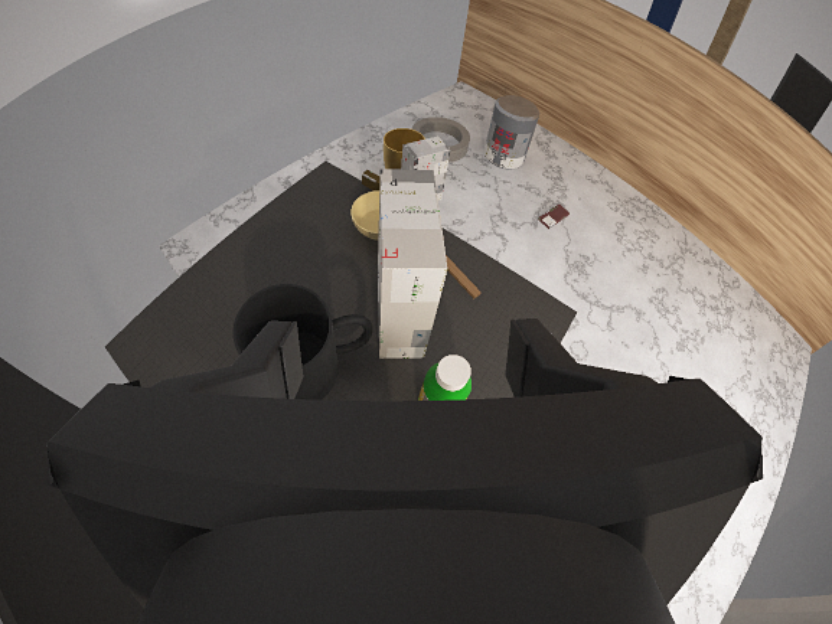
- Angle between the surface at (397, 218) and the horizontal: 0°
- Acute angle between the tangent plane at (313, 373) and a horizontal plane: 90°
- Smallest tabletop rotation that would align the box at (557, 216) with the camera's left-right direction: 38°
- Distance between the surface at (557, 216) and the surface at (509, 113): 17.8 cm
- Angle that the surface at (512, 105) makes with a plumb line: 89°
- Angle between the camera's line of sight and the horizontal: 60°
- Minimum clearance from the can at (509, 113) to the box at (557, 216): 10.0 cm
